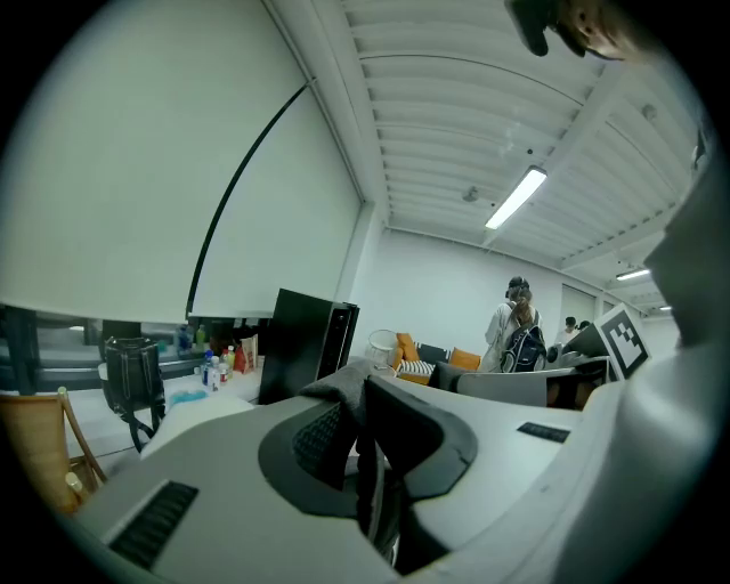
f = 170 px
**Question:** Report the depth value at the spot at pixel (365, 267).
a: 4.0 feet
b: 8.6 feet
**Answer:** b

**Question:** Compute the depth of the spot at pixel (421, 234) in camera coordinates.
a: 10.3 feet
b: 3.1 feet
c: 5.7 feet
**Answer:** a

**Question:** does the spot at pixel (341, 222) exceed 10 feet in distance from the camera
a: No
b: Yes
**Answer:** a

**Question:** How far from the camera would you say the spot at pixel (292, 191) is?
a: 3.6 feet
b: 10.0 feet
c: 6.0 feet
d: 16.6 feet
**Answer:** a

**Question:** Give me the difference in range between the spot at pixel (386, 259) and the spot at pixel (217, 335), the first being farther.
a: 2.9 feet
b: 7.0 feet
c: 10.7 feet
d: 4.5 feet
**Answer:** b

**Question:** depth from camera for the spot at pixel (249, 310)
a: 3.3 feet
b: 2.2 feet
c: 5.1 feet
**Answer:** a

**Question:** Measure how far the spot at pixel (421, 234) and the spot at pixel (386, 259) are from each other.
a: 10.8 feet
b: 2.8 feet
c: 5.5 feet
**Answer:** b

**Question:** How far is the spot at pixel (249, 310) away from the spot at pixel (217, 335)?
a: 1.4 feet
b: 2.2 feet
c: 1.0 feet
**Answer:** a

